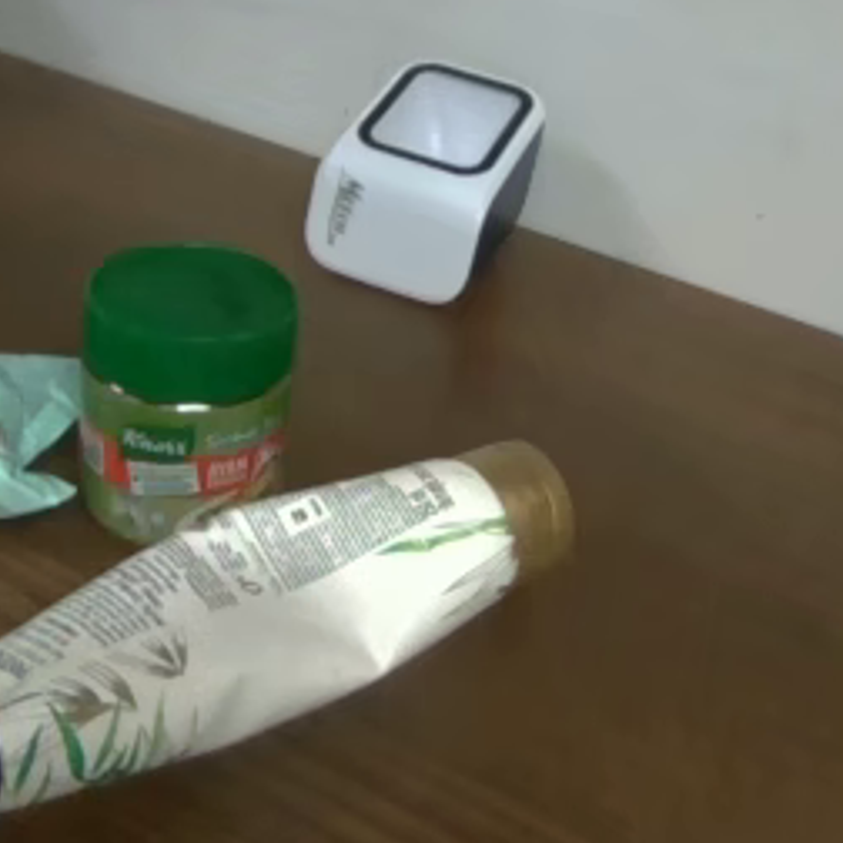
> To reach the tube, which way would the ribbed green lid need to slide across the image, right or left?
Right
> Tell me whether the tube needs to go down or up in the image to reach the ribbed green lid.
Up
> In terms of width, is the ribbed green lid larger than 0.1 m? Write 1 for yes and 0 for no.
0
